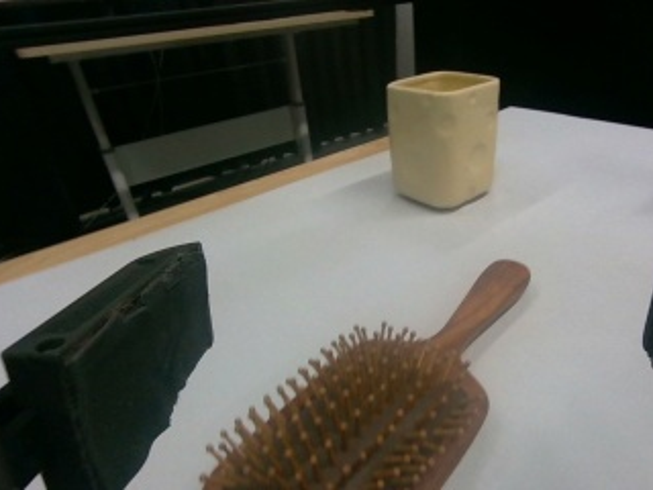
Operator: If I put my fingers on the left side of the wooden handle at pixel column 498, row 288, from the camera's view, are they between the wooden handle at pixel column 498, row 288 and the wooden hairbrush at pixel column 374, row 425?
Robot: yes
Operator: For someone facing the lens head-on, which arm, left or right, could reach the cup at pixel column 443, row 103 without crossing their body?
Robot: left
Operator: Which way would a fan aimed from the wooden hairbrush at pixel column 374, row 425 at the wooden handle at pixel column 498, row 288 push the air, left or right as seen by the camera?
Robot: right
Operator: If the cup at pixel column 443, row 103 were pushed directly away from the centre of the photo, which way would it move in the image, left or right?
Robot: right
